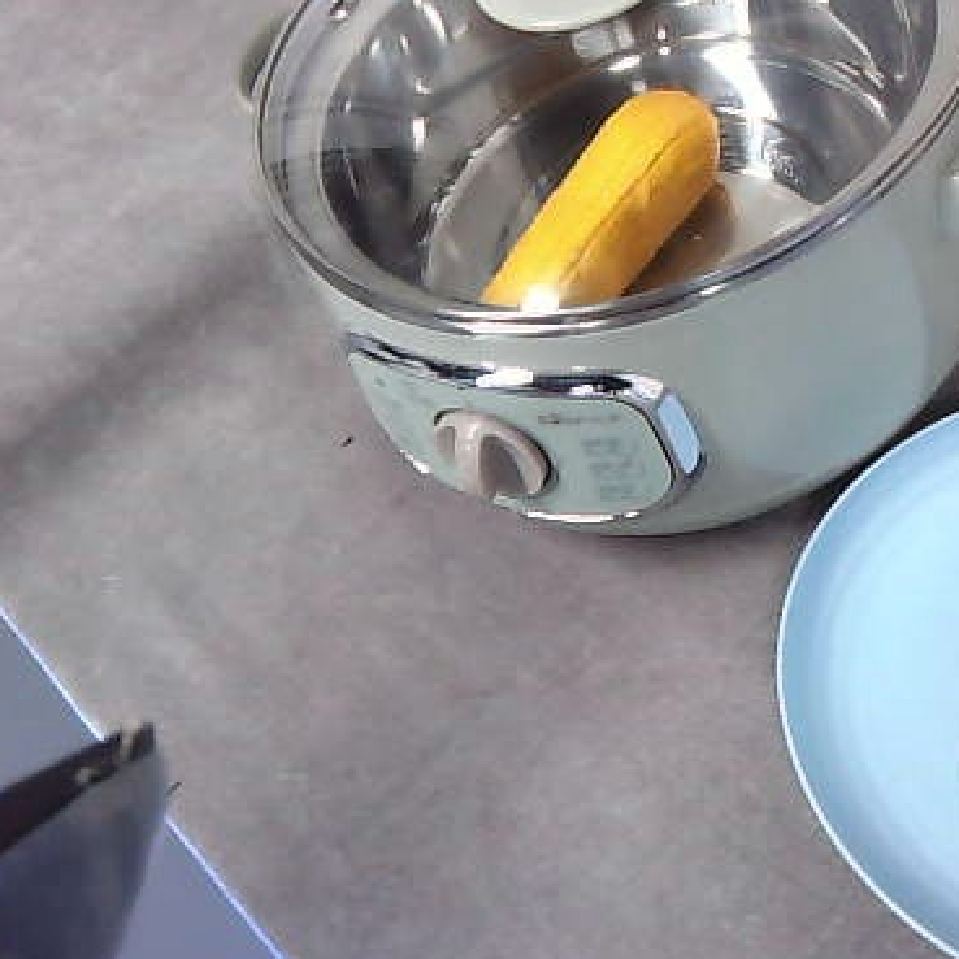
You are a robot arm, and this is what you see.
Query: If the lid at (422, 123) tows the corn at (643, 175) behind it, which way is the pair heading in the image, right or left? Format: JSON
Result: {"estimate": "left"}
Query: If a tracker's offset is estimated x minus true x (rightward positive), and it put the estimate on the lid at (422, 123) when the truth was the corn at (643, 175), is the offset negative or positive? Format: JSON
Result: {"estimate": "negative"}
